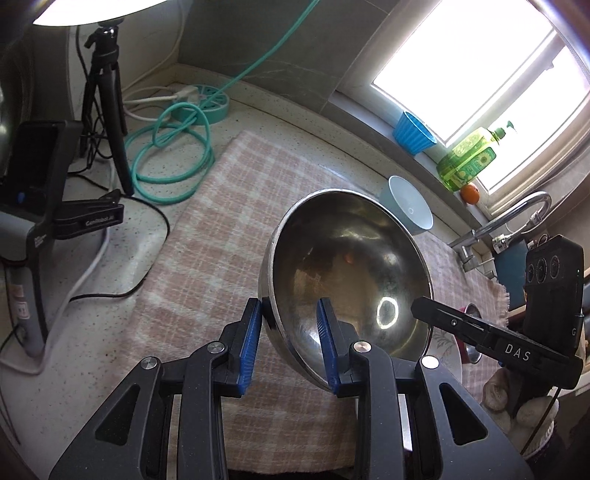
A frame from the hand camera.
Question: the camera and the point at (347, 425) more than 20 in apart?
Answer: No.

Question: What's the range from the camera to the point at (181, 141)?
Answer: Approximately 12 in.

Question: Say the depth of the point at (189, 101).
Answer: Approximately 12 in.

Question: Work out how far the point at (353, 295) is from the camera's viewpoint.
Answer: Approximately 7 in.

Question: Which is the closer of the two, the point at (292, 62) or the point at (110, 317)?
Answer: The point at (110, 317).

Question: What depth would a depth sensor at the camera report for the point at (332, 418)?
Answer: Approximately 7 in.

